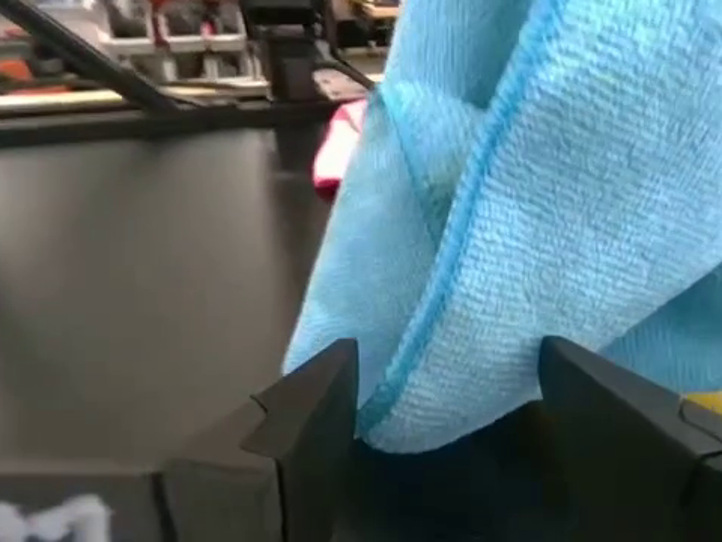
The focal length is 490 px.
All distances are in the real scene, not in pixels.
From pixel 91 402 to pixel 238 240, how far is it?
140mm

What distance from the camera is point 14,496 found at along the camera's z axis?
0.037 meters

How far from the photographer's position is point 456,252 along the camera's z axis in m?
0.097

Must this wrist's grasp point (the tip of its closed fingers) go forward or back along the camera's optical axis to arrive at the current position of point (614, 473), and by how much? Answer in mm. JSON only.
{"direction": "back", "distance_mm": 36}

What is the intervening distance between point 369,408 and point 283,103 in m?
0.467

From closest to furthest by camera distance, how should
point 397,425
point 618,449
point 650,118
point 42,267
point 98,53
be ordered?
1. point 618,449
2. point 650,118
3. point 397,425
4. point 42,267
5. point 98,53

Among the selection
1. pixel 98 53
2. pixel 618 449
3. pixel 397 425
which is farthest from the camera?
pixel 98 53

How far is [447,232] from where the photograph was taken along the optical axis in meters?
0.098

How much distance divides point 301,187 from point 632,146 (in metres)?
0.321

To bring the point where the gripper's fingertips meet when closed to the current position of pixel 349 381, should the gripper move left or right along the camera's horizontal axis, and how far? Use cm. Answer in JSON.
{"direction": "left", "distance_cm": 2.1}

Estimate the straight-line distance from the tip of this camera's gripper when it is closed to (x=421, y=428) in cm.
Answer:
2.0

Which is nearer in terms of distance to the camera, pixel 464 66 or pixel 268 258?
pixel 464 66

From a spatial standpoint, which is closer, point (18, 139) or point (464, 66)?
point (464, 66)

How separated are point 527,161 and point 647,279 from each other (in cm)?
4.2

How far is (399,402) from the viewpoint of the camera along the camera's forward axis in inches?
4.29

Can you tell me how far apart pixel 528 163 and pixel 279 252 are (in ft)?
0.796

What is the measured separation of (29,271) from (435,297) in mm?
293

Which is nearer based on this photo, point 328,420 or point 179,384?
point 328,420

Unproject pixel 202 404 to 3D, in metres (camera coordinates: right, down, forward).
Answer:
(-0.070, 0.059, 0.222)

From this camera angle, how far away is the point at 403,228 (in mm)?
120

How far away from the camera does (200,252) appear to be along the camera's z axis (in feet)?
1.053

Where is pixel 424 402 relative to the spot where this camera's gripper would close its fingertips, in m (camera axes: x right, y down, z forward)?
(-0.005, 0.011, 0.002)

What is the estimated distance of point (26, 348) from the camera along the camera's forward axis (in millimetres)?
251

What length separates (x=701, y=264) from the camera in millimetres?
107

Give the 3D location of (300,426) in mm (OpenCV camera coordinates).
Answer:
(-8, 21, 67)

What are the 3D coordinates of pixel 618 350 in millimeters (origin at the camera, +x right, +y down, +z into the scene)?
(74, 23, 133)

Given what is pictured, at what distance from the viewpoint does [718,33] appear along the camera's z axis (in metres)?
0.087
